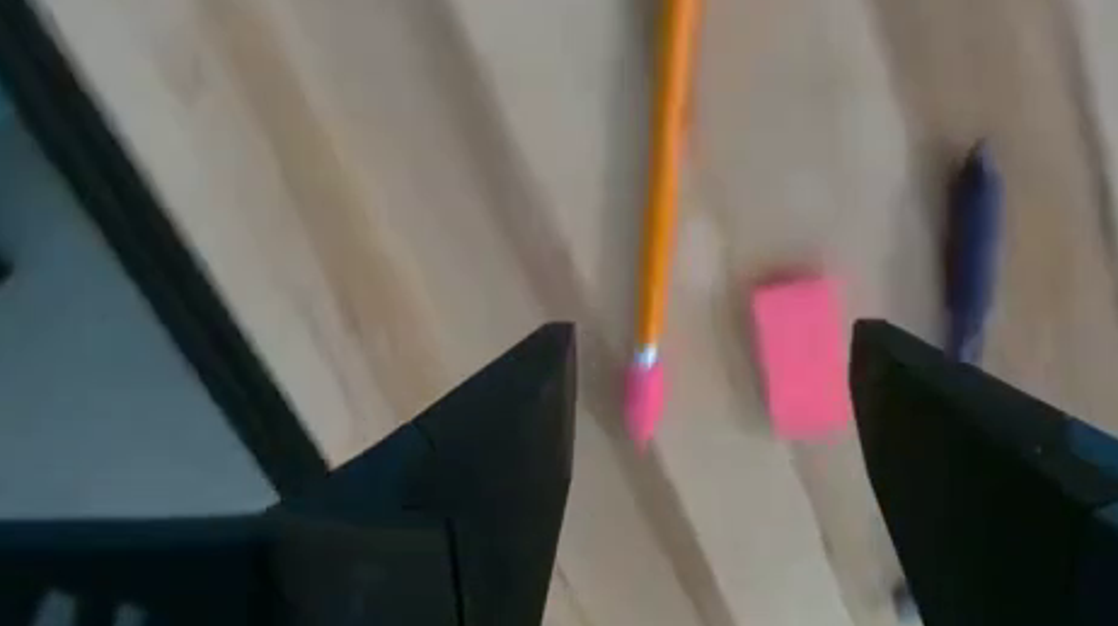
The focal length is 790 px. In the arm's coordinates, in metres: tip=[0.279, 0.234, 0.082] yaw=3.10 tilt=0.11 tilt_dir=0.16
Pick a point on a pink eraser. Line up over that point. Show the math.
Pink eraser: at (799, 356)
Where the gripper would land: (735, 161)
Gap right in the picture ≈ 0.019 m
Gap up in the picture ≈ -0.051 m
Picture right, in the arm's axes = (cos(yaw), sin(yaw)) = (cos(3.10), sin(3.10)) = (-0.999, 0.042)
Picture up, in the arm's axes = (-sin(yaw), cos(yaw)) = (-0.042, -0.999)
Move = gap right × picture right + gap up × picture up = 0.019 × (-0.999, 0.042) + (-0.051) × (-0.042, -0.999) = (-0.017, 0.052) m
New position = tip + move = (0.279, 0.234) + (-0.017, 0.052) = (0.262, 0.286) m
Length of the move = √((-0.017)² + 0.052²) = 0.055 m
Lined up before moving (within 0.02 m)? 0.055 ≥ 0.02, so no
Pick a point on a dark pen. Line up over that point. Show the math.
Dark pen: at (971, 242)
Where the gripper would land: (735, 161)
Gap right in the picture ≈ 0.059 m
Gap up in the picture ≈ -0.019 m
Picture right, in the arm's axes = (cos(yaw), sin(yaw)) = (cos(3.10), sin(3.10)) = (-0.999, 0.042)
Picture up, in the arm's axes = (-sin(yaw), cos(yaw)) = (-0.042, -0.999)
Move = gap right × picture right + gap up × picture up = 0.059 × (-0.999, 0.042) + (-0.019) × (-0.042, -0.999) = (-0.058, 0.021) m
New position = tip + move = (0.279, 0.234) + (-0.058, 0.021) = (0.221, 0.255) m
Length of the move = √((-0.058)² + 0.021²) = 0.062 m
Lined up before moving (within 0.02 m)? 0.062 ≥ 0.02, so no
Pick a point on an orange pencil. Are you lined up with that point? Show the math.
Orange pencil: at (671, 146)
Where the gripper would land: (735, 161)
Gap right in the picture ≈ -0.015 m
Gap up in the picture ≈ 0.004 m
Picture right, in the arm's axes = (cos(yaw), sin(yaw)) = (cos(3.10), sin(3.10)) = (-0.999, 0.042)
Picture up, in the arm's axes = (-sin(yaw), cos(yaw)) = (-0.042, -0.999)
Move = gap right × picture right + gap up × picture up = -0.015 × (-0.999, 0.042) + 0.004 × (-0.042, -0.999) = (0.015, -0.005) m
New position = tip + move = (0.279, 0.234) + (0.015, -0.005) = (0.294, 0.229) m
Length of the move = √(0.015² + (-0.005)²) = 0.016 m
Lined up (within 0.02 m)? 0.016 < 0.02, so yes
